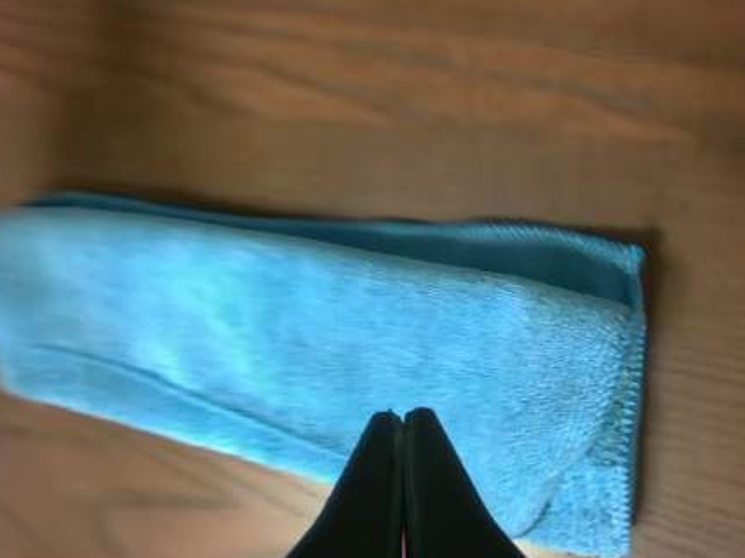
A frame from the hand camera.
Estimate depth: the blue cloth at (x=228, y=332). Looks like 24.7 centimeters.
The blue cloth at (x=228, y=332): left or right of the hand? Left, judging by the image.
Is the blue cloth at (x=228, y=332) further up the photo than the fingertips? Yes.
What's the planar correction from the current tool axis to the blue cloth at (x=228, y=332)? Go 7.3 centimeters to the left and 6.6 centimeters down.
